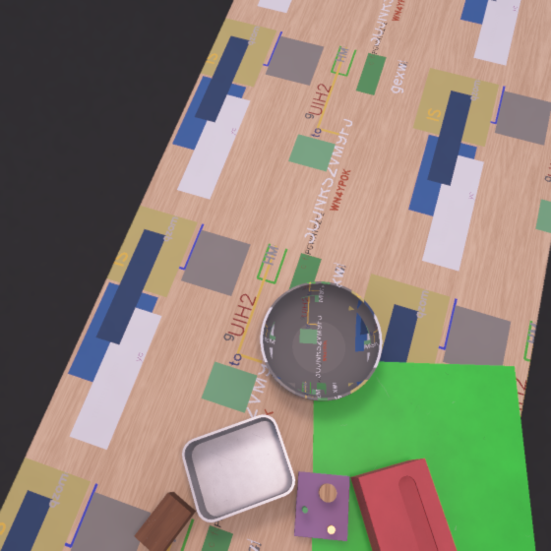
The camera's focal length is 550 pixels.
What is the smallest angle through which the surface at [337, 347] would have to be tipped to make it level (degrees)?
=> 0
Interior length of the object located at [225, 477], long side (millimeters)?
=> 106
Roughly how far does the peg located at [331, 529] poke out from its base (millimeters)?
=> 11
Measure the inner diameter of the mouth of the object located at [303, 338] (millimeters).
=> 140
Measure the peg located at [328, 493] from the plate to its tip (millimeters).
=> 20
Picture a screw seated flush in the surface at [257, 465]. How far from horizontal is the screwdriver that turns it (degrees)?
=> 90
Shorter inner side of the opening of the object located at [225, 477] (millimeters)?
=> 85
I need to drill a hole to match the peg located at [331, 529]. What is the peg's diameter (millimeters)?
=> 8
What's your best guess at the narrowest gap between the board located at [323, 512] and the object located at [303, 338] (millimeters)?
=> 82
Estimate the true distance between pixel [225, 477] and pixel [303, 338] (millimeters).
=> 192
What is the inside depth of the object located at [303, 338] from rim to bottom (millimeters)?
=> 46
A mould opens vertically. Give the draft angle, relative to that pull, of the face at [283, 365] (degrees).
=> 54
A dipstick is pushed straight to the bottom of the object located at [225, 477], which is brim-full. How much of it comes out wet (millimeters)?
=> 51
